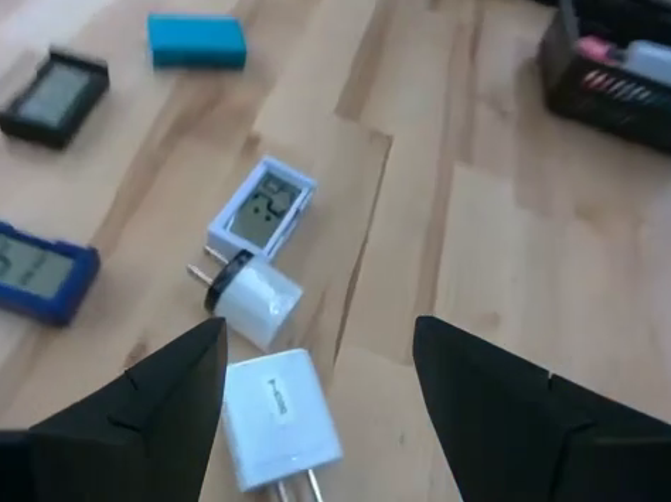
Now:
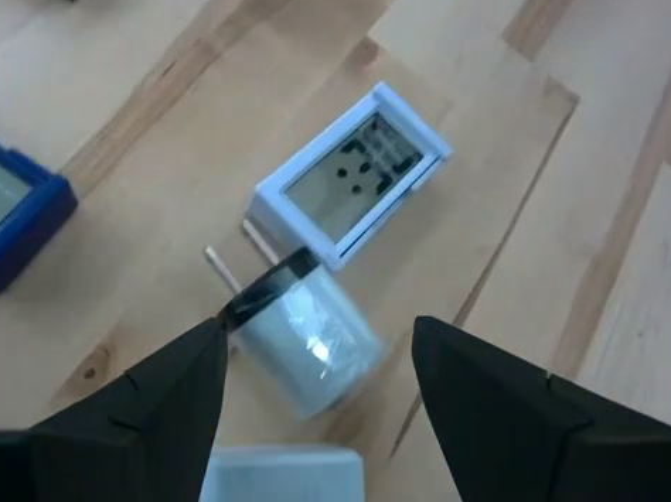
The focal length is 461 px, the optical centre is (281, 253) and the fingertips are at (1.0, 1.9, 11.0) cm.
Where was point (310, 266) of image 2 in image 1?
[249, 256]
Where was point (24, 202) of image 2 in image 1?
[72, 268]
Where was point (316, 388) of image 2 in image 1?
[271, 319]
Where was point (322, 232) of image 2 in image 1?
[253, 244]
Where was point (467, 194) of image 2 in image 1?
[338, 206]
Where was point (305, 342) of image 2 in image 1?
[259, 297]
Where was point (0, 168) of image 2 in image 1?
[53, 253]
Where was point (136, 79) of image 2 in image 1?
[115, 187]
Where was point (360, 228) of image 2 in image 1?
[275, 236]
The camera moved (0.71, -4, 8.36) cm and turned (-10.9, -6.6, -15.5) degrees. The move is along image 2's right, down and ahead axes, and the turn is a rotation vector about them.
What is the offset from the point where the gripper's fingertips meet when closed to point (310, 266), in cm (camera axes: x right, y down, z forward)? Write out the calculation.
In image 1: (249, 256)
Lens distortion: small
Without the rotation = (249, 256) rotated by (10.9, 6.6, 15.5) degrees = (314, 167)
Shift in y = 167 - 266 = -99 px
Pixels from centre = 167 - 253 = -86 px
Depth = (focal length · move down - pixels from centre · move ahead) / shift = (461 · (-4) - (-86) · 8.36) / (-99) = (-1844 - (-718.96)) / (-99) = -1125.04 / (-99) = 11.4 cm
Right of the camera = (x - centre x) · depth / focal length = (310 - 281) · 11.4 / 461 = 0.7 cm
Down from the camera = (y - centre y) · depth / focal length = (266 - 253) · 11.4 / 461 = 0.3 cm
Offset = (right, down, depth) - fingertips = (0.7, 0.3, 11.4) - (1.0, 1.9, 11.0) = (-0.3, -1.6, 0.4) cm
If I closed now, would that point be between the fingertips? maybe
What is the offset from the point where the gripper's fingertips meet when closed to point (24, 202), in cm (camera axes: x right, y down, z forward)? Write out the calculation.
In image 1: (72, 268)
Lens distortion: small
Without the rotation = (72, 268) rotated by (10.9, 6.6, 15.5) degrees = (144, 133)
Shift in x = 144 - 24 = 120 px
Pixels from centre = 144 - 281 = -137 px
Depth = (focal length · move right - pixels from centre · move ahead) / shift = (461 · 0.71 - (-137) · 8.36) / 120 = (327.31 - (-1145.32)) / 120 = 1472.63 / 120 = 12.3 cm
Right of the camera = (x - centre x) · depth / focal length = (24 - 281) · 12.3 / 461 = -6.9 cm
Down from the camera = (y - centre y) · depth / focal length = (202 - 253) · 12.3 / 461 = -1.4 cm
Offset = (right, down, depth) - fingertips = (-6.9, -1.4, 12.3) - (1.0, 1.9, 11.0) = (-7.9, -3.3, 1.3) cm
If I closed now, would that point be between the fingertips? no
